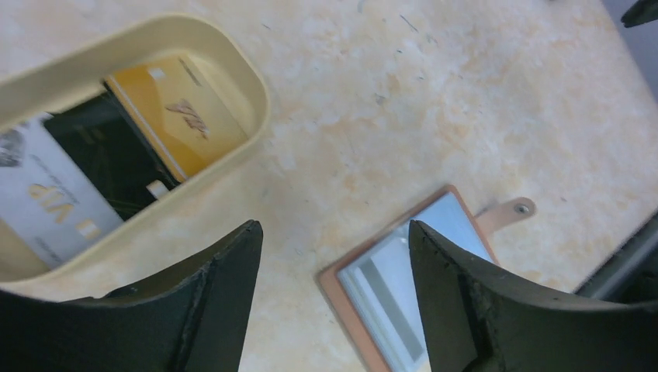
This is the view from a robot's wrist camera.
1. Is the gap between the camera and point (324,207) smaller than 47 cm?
yes
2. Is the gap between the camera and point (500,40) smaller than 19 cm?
no
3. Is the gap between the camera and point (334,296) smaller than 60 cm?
yes
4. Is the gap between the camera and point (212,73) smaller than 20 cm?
no
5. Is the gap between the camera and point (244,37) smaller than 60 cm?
yes
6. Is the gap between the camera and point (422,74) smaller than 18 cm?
no
